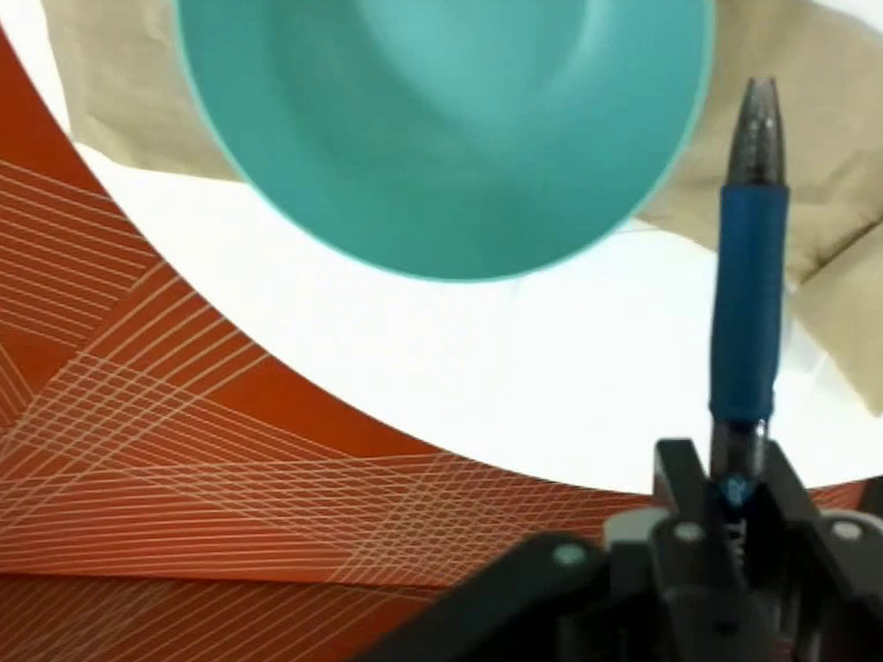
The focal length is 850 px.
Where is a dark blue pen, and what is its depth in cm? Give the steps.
Position in the image: (757, 194)
Edges: (733, 515), (763, 80)
Apparent size = sqrt((763 - 733)^2 + (515 - 80)^2) = 436 px
Actual size ≈ 7.4 cm
Depth = focal length * actual size / apparent size = 850 * 7.4 / 436 = 14.4 cm
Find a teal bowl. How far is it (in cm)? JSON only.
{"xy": [454, 119], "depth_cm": 34.4}
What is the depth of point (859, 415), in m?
0.452
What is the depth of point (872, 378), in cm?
41.9
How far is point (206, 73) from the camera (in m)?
0.273
